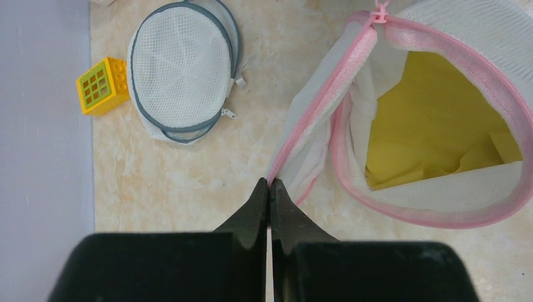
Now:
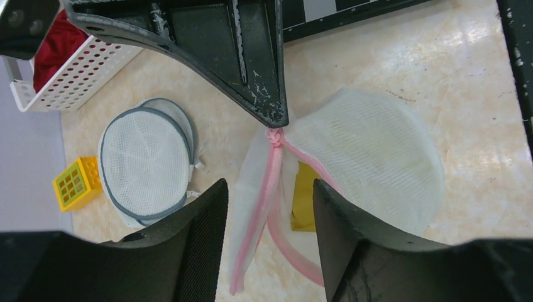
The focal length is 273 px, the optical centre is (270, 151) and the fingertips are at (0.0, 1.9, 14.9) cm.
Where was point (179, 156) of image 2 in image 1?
[220, 67]
